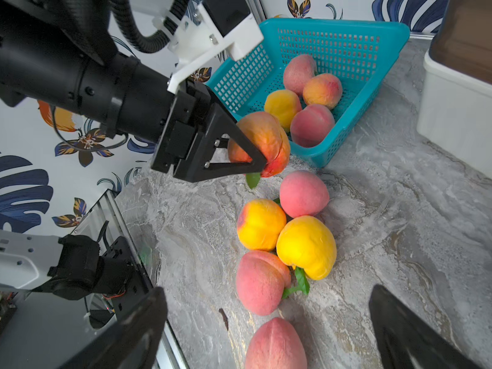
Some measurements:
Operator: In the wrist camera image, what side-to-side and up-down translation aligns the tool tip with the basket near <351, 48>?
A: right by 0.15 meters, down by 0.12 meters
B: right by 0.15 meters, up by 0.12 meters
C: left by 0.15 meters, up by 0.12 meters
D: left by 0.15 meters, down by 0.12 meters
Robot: B
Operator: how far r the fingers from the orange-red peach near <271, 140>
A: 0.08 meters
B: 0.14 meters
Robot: B
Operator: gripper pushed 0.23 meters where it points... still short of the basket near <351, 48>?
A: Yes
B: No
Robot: A
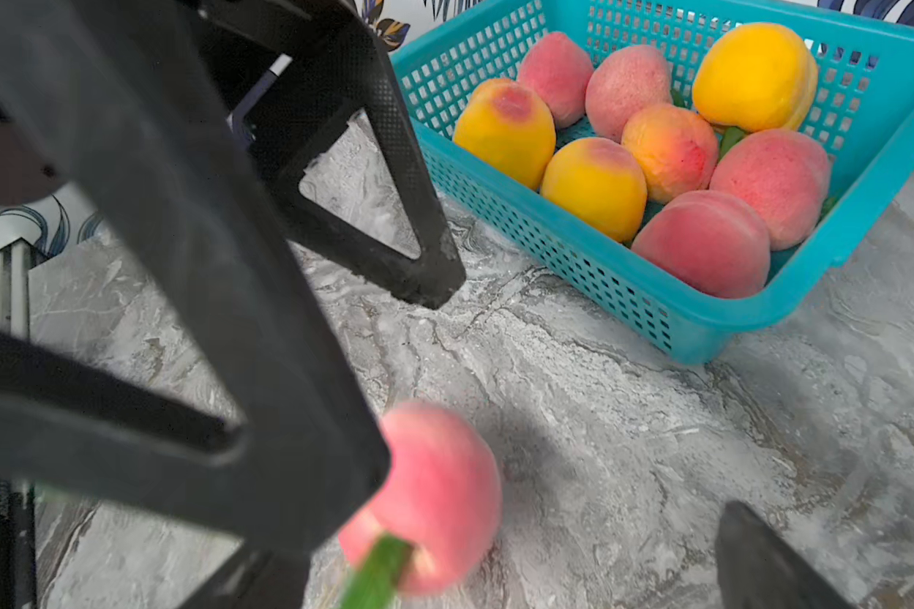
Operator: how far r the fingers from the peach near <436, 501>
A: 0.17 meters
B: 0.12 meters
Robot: B
